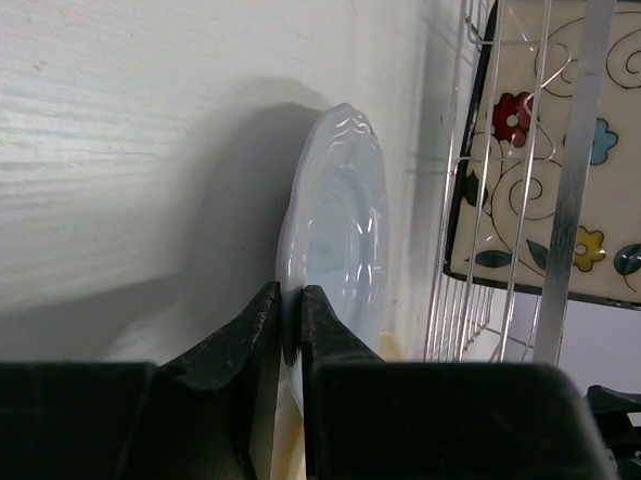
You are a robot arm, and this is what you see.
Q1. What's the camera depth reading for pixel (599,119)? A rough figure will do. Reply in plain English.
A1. The z-distance from the camera to pixel (599,119) is 31 cm.

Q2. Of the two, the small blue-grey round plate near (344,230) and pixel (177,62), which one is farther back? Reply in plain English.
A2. Depth comparison of the small blue-grey round plate near (344,230) and pixel (177,62): the farther is the small blue-grey round plate near (344,230).

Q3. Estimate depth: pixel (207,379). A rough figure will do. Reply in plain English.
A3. Pixel (207,379) appears at a camera distance of 7 cm.

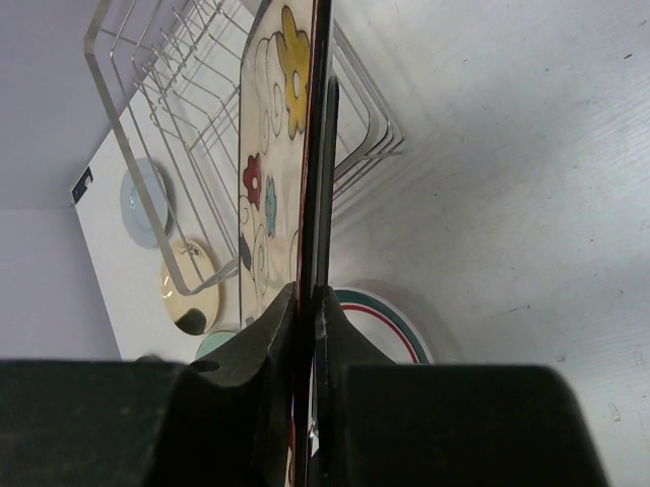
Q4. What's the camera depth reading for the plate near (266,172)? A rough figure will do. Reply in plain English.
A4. The z-distance from the camera to the plate near (266,172) is 21 cm.

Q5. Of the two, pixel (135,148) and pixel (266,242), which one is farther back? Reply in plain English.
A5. Depth comparison of pixel (135,148) and pixel (266,242): the farther is pixel (135,148).

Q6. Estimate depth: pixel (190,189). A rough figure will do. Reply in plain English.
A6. Pixel (190,189) appears at a camera distance of 61 cm.

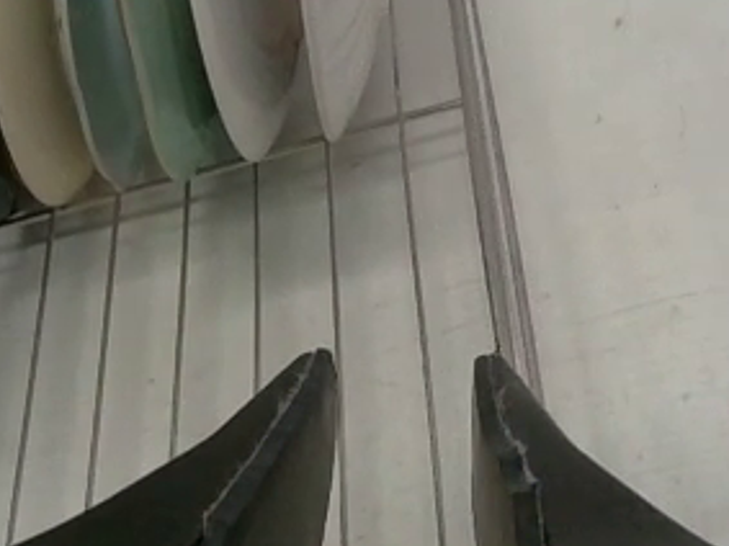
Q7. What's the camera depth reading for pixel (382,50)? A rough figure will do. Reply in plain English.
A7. The z-distance from the camera to pixel (382,50) is 44 cm.

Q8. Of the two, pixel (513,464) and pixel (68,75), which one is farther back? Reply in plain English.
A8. Depth comparison of pixel (513,464) and pixel (68,75): the farther is pixel (68,75).

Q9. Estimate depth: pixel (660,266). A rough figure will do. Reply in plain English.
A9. Pixel (660,266) appears at a camera distance of 34 cm.

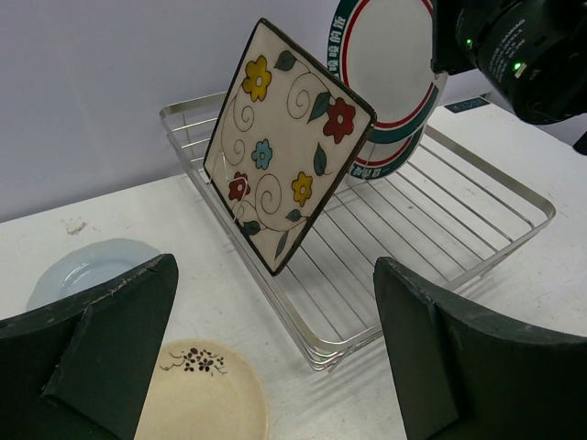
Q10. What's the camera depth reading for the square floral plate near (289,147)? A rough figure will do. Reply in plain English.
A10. The z-distance from the camera to the square floral plate near (289,147) is 38 cm.

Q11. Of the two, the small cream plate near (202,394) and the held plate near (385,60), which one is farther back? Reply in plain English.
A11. Depth comparison of the small cream plate near (202,394) and the held plate near (385,60): the farther is the held plate.

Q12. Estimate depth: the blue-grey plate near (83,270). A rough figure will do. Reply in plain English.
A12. The blue-grey plate near (83,270) appears at a camera distance of 42 cm.

